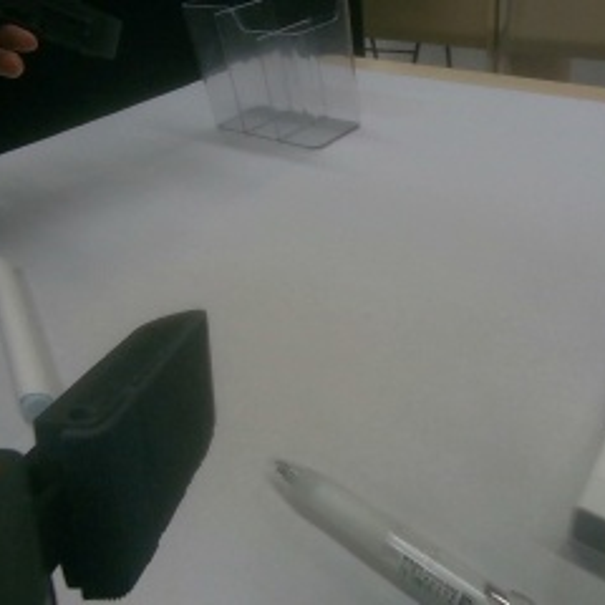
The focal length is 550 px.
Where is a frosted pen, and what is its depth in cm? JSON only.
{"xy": [36, 384], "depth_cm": 23.6}
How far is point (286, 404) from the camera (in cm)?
22.8
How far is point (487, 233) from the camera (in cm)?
31.3
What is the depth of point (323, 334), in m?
0.259
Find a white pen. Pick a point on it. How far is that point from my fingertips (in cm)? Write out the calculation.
Where the fingertips would meet: at (407, 345), depth ≈ 11.2 cm
White pen: at (437, 581), depth ≈ 16.5 cm
Forward = object depth − fingertip depth = 16.5 − 11.2 = 5.3 cm
Right of the fingertips ≈ 1.3 cm
Down from the fingertips ≈ 7.6 cm
Total distance = √(forward² + right² + down²) = √(5.3² + 1.3² + 7.6²) = 9.4 cm
